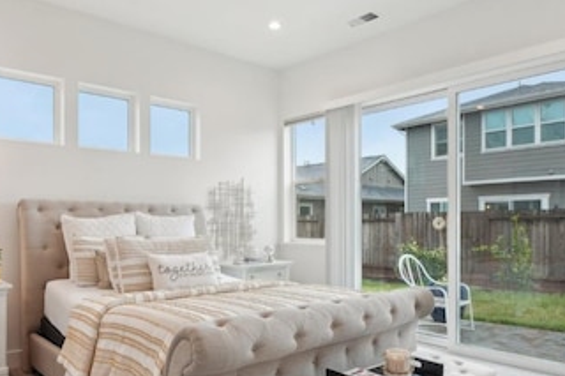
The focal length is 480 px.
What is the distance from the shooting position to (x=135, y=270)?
3.13 metres

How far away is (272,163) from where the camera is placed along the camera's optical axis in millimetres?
5615

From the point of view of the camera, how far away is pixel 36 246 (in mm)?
3581

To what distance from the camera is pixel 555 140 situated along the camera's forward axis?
3.73 m

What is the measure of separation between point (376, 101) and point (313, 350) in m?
3.14

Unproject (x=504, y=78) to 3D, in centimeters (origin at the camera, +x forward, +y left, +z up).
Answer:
(396, -174, 84)

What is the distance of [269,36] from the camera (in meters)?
4.78

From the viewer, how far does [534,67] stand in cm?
381

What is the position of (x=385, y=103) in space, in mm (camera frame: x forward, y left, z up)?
(4846, -998, 806)

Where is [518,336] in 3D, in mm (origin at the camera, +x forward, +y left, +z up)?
(3861, -1892, -1209)

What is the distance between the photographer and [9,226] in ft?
11.8

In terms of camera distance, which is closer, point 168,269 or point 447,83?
point 168,269

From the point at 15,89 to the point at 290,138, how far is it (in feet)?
9.56

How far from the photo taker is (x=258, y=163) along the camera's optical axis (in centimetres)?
547

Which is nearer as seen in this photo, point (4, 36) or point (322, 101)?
point (4, 36)

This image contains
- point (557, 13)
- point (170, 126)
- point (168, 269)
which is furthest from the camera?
point (170, 126)

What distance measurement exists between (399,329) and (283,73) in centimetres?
377

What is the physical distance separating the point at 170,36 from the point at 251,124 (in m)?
1.27

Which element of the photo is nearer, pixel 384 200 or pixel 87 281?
pixel 87 281

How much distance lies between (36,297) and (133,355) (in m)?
1.93

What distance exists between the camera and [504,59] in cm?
386

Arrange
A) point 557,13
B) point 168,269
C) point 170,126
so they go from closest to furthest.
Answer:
point 168,269
point 557,13
point 170,126

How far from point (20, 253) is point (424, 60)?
374 cm
